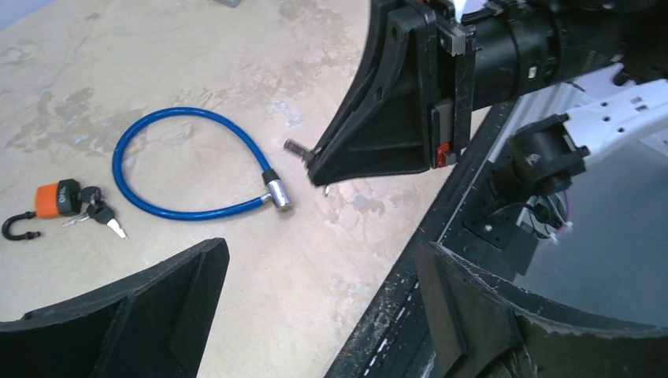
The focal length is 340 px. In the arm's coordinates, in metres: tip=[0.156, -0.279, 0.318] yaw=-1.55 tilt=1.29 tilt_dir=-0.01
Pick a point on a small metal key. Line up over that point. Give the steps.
Small metal key: pixel (98, 210)
Going straight down, the gripper lands at: (301, 315)
Offset right in the image ≈ -0.264 m
Offset up in the image ≈ 0.120 m
Image right, in the arm's axes = (cos(yaw), sin(yaw)) = (cos(-1.55), sin(-1.55)) = (0.021, -1.000)
Image up, in the arm's axes = (-sin(yaw), cos(yaw)) = (1.000, 0.021)
Move = offset right * image right + offset up * image up = -0.264 * (0.021, -1.000) + 0.120 * (1.000, 0.021) = (0.114, 0.267) m
Goal = tip + move = (0.156, -0.279) + (0.114, 0.267) = (0.270, -0.012) m
Length of the move = sqrt(0.114^2 + 0.267^2) = 0.290 m
Already lined up (within 0.02 m)? 0.290 >= 0.02, so no
